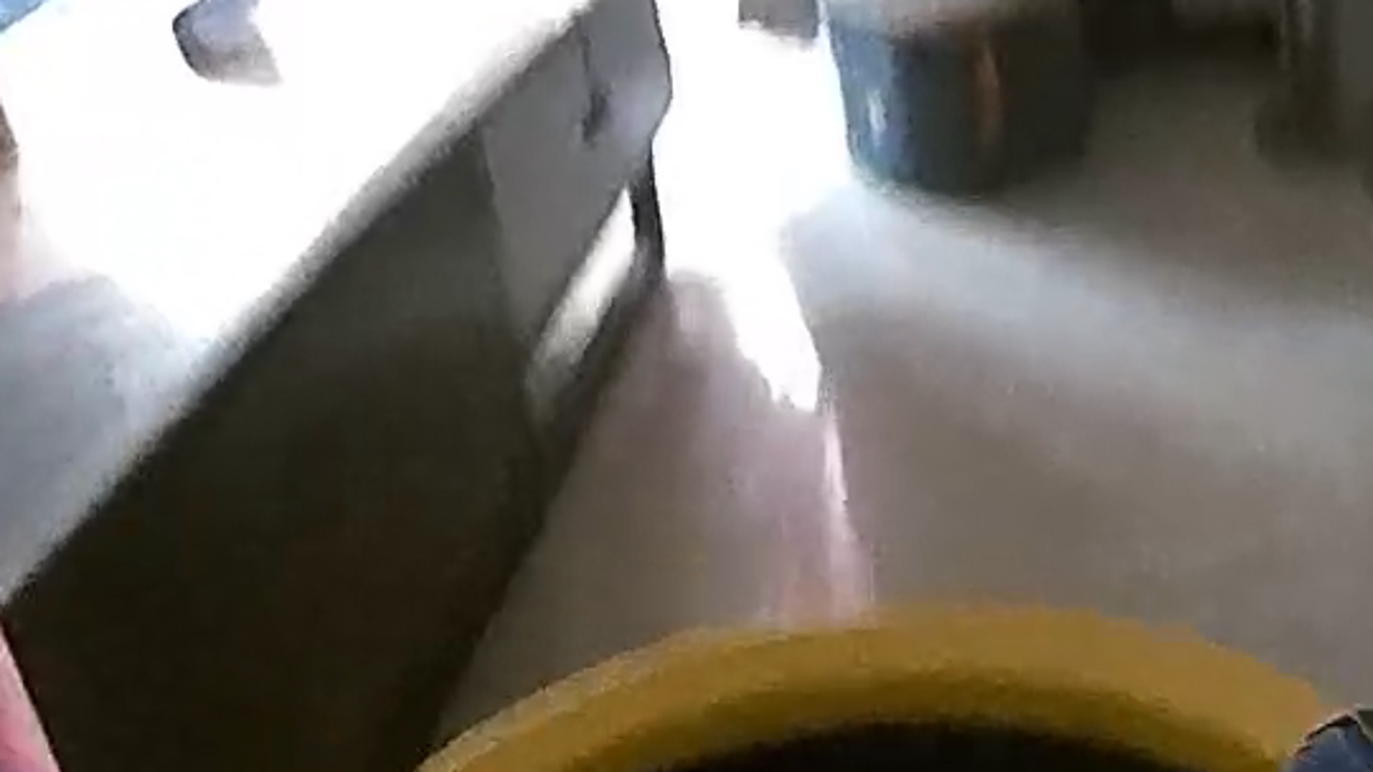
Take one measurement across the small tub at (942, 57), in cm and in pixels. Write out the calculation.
Actual span ≈ 30.8 cm
Edges: (837, 83), (1084, 56)
Span in the image = √((1084 − 837)² + (83 − 56)²) = 248 px
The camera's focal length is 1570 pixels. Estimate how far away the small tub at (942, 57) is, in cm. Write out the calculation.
Depth = focal length × actual span ÷ span in the image = 1570 × 30.8 ÷ 248 = 195.0 cm
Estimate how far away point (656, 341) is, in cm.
167.8
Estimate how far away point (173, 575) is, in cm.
77.5
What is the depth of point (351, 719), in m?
1.01
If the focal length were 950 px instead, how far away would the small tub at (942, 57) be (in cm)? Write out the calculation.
Depth = focal length × actual span ÷ span in the image = 950 × 30.8 ÷ 248 = 118.0 cm
